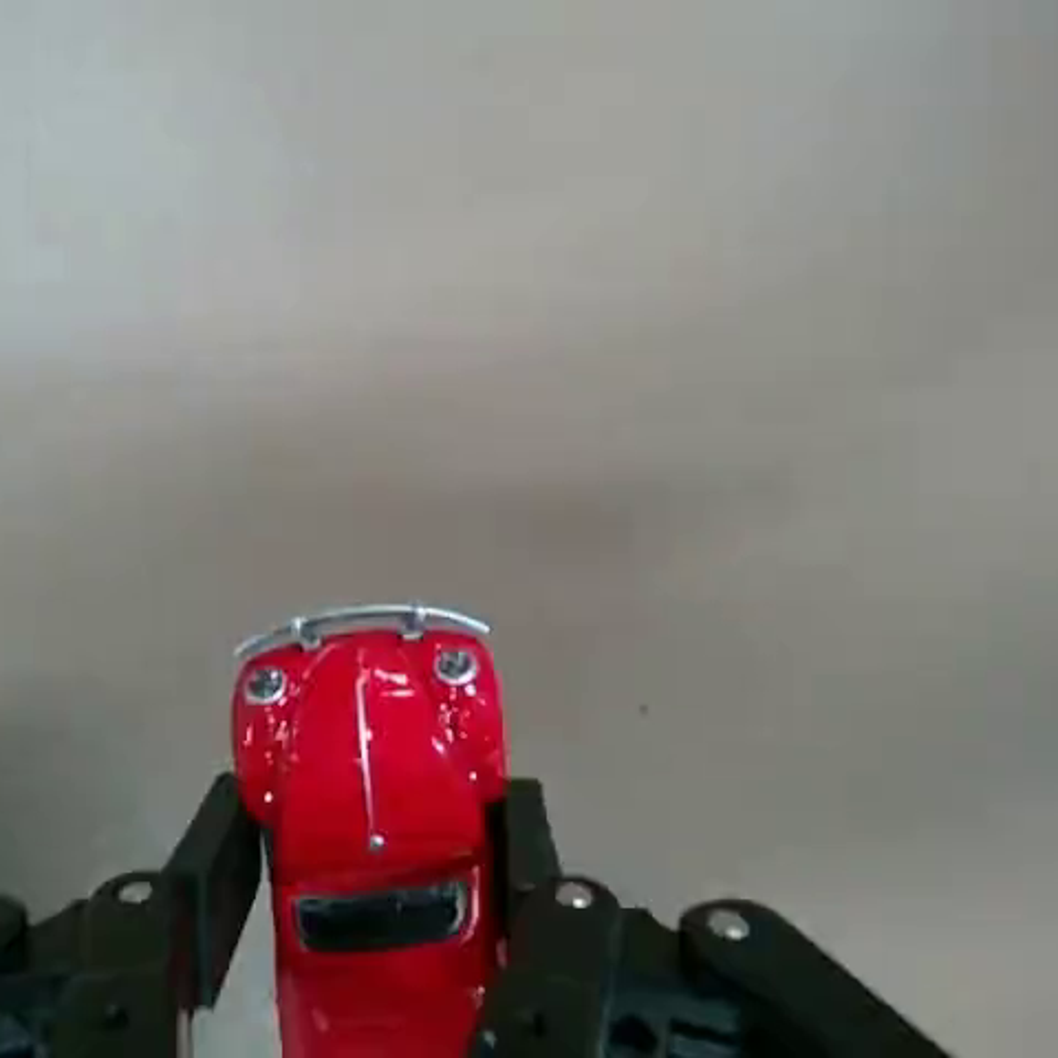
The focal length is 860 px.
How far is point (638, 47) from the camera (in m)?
0.273
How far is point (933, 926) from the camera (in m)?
0.385
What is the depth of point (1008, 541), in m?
0.338
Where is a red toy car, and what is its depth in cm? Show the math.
Pixel: (366, 706)
Endpoints: (265, 832), (486, 832)
Size in pixels = 486 - 265 = 221 px
Actual size ≈ 3.4 cm
Distance = focal length * actual size / size in pixels = 860 * 3.4 / 221 = 13.2 cm
